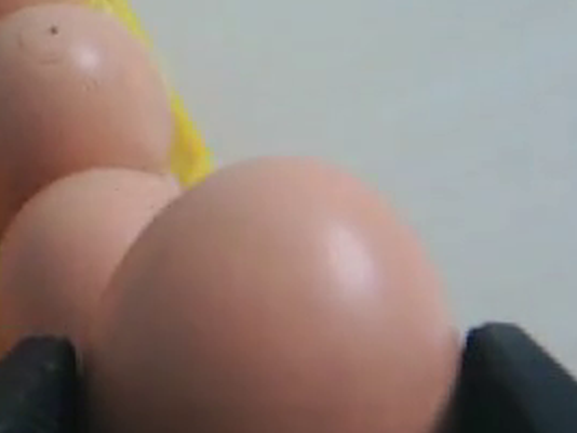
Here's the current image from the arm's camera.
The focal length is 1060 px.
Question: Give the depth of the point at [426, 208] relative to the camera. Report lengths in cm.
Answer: 23.9cm.

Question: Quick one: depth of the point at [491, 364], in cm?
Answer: 10.8cm.

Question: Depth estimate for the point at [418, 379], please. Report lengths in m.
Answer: 0.104m.

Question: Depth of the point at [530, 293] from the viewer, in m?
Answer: 0.227m.

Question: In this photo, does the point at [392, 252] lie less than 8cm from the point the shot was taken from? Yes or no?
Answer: No.

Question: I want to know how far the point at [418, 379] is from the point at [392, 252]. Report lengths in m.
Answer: 0.013m.

